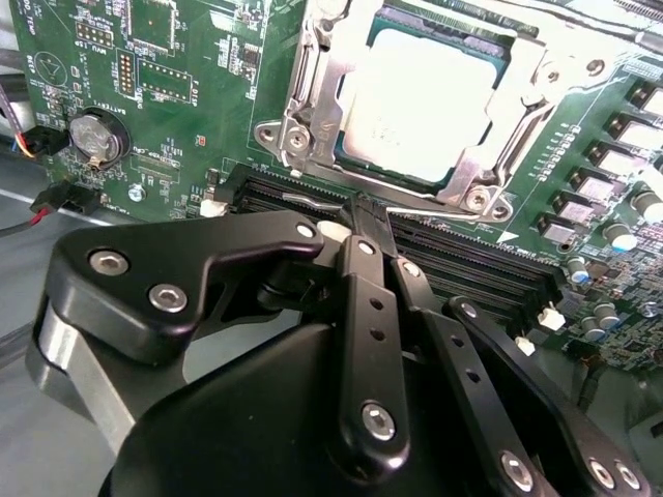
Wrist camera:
Need to know if the cpu cover seen at column 472, row 171 is further from the camera than pixel column 272, row 426. yes
Say the depth of the coin battery seen at column 93, row 134. Use millimeters. A rough figure will do. Just the number. 160
From this vantage point, how far off is pixel column 104, row 397, in millimeters? A rough figure will do. Just the number. 65
If you stretched a string from the coin battery seen at column 93, row 134 straight to the cpu cover seen at column 472, row 171, how long would it be, in millimeters? A rough figure will do. Just the number. 145
